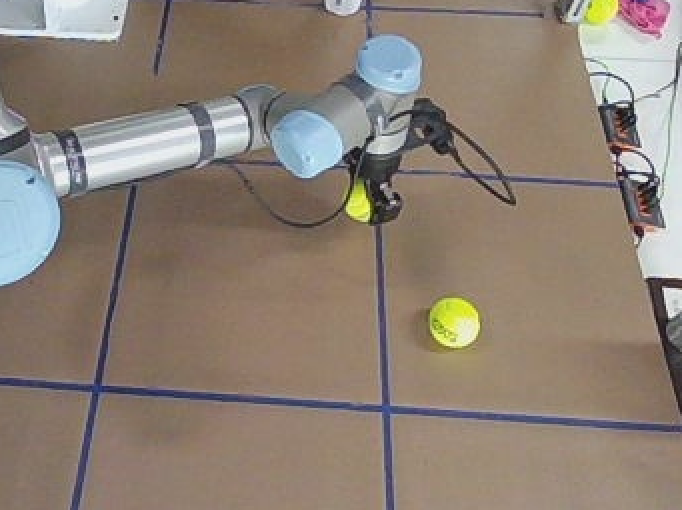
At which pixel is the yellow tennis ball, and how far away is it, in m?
(455, 321), 1.018 m
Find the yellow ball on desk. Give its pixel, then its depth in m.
(603, 9), 1.550 m
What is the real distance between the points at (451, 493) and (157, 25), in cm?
96.3
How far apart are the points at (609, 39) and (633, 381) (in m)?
0.828
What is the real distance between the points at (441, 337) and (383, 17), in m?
0.684
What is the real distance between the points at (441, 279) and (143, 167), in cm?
52.2
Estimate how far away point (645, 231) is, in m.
1.273
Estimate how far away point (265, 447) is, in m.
0.980
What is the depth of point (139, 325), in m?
1.082
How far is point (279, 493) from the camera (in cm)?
94.8
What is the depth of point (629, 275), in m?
1.125
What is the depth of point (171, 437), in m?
0.985
